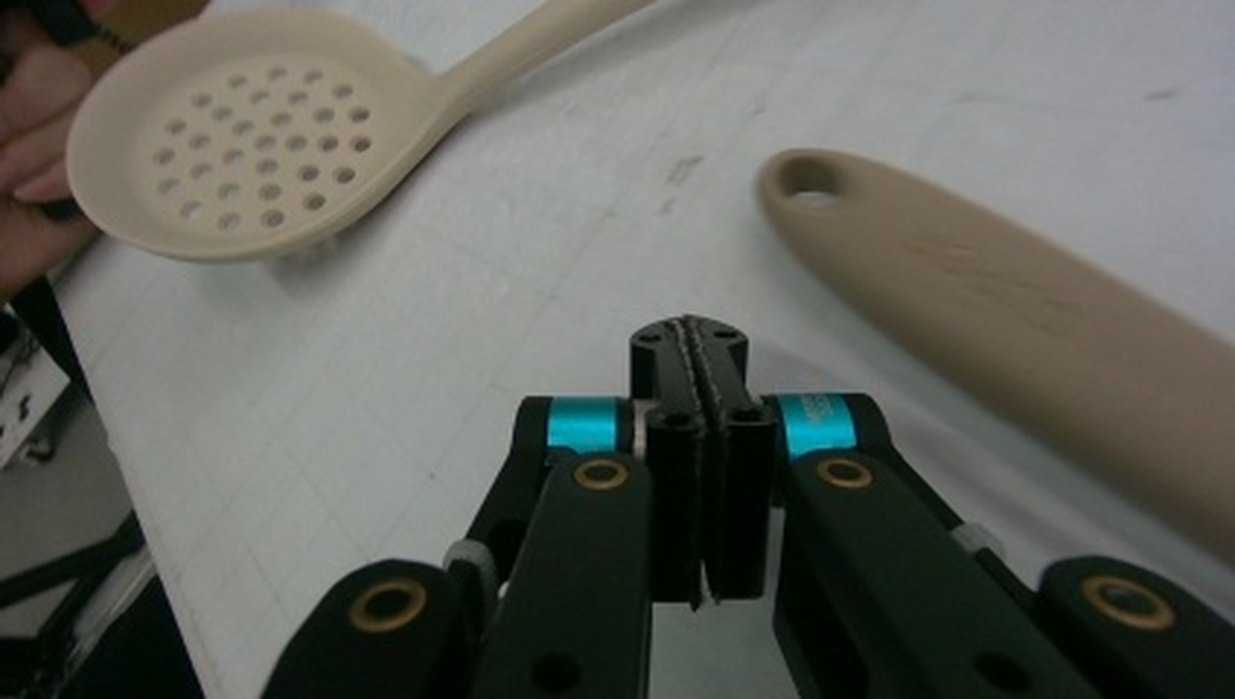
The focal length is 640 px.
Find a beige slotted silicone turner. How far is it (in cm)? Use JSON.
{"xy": [1079, 356], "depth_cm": 9.0}
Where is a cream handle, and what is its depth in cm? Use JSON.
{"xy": [490, 80], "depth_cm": 17.6}
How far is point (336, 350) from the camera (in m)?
0.179
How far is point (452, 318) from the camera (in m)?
0.160
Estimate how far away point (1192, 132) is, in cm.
9.5
